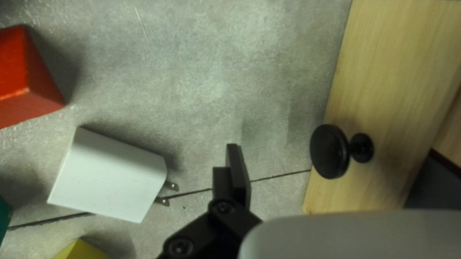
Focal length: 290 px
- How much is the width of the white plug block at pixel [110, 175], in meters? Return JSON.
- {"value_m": 0.052}
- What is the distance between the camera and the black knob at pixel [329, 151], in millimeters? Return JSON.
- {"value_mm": 165}
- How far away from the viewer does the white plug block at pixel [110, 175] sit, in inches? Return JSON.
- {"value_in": 5.9}
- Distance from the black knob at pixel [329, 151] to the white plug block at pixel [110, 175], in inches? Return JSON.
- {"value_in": 4.8}
